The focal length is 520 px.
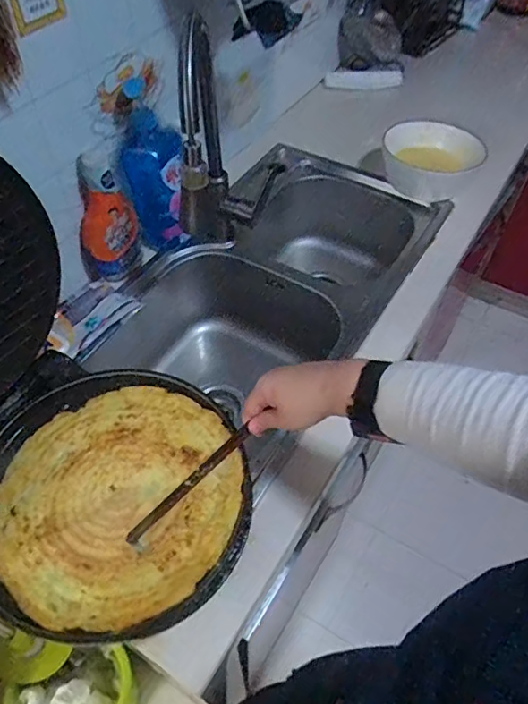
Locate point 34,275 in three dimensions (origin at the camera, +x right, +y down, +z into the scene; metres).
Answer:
(-0.273, -0.089, 0.614)

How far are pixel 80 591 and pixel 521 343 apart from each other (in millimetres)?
1942

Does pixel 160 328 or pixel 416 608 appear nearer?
pixel 160 328

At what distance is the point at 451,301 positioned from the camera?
2.071 m

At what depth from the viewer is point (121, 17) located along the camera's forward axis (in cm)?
70.8

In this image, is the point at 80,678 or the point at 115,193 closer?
the point at 115,193

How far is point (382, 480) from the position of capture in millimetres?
1412

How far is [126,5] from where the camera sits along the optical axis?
710mm

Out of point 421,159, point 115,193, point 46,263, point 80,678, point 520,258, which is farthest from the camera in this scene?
point 520,258

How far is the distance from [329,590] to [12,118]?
1236 mm

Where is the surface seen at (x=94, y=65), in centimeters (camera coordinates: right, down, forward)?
(-22.7, -38.0, 70.5)

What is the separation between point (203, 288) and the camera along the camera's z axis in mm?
983

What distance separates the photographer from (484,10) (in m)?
1.524

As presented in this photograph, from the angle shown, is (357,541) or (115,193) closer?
(115,193)

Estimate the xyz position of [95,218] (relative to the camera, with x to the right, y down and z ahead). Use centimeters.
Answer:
(-25.9, -20.3, 79.8)

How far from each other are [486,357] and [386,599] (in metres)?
1.188

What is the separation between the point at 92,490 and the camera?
1.919 feet

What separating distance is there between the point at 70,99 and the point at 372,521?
1.224m

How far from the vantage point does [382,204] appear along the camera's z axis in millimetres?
1105

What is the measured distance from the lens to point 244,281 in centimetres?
96.5

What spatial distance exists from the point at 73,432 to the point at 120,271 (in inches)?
12.97

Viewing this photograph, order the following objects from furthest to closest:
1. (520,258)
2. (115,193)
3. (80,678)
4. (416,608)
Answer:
(520,258) > (416,608) > (80,678) > (115,193)

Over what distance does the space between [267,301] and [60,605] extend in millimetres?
625
